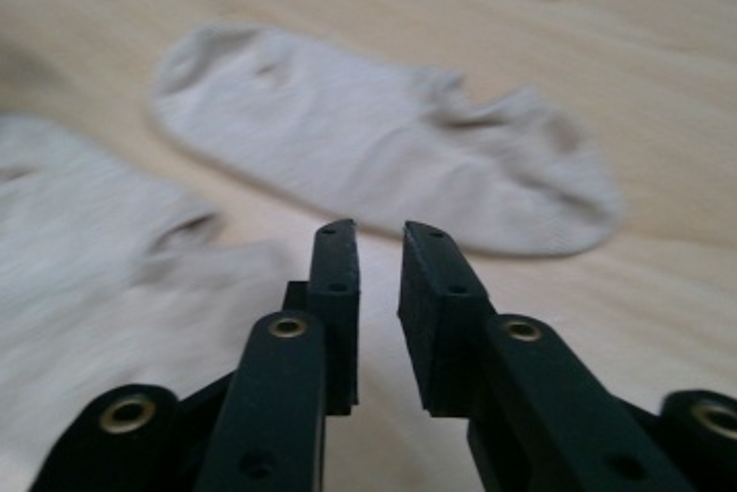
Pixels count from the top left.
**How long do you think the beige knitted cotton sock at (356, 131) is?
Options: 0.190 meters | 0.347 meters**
0.190 meters

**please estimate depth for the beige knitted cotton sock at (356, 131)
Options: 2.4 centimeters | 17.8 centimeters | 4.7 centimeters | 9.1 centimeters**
17.8 centimeters

